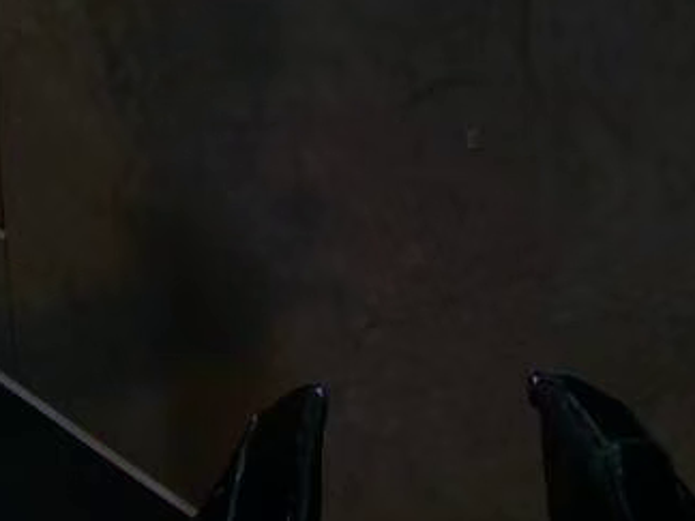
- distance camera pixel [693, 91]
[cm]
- ~21.0 cm
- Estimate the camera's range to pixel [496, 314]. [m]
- ~0.277 m
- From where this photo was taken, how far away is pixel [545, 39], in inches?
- ~8.8 in
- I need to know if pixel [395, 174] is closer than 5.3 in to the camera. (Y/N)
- N
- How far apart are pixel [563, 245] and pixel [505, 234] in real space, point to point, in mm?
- ~18 mm
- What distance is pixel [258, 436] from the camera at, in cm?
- ~9.1 cm
